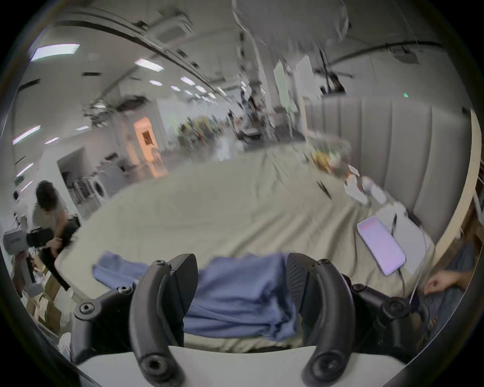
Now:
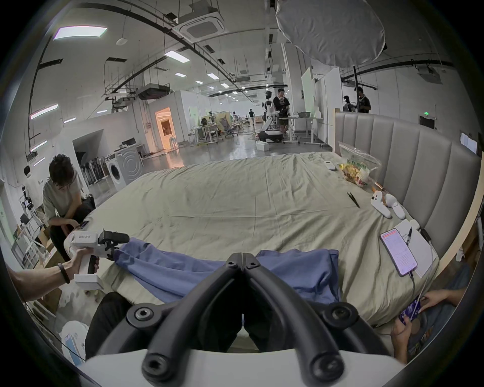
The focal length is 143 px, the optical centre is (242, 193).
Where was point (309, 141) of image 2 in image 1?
[288, 135]
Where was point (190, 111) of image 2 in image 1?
[168, 119]
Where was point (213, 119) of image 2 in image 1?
[192, 124]
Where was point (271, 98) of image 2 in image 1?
[246, 97]
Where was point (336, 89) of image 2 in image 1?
[309, 80]
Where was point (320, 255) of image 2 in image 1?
[269, 261]
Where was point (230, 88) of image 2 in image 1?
[206, 91]
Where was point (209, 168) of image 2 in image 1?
[181, 175]
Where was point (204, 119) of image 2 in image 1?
[183, 125]
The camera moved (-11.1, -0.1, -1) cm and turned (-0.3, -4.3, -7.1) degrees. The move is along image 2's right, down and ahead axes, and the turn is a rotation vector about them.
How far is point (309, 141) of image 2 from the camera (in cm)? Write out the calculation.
In image 1: (288, 135)
Lens distortion: too large to triangulate
Depth by eye ≈ 369.7 cm
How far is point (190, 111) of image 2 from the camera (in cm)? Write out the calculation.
In image 1: (168, 119)
Lens distortion: too large to triangulate
Depth by eye ≈ 611.7 cm
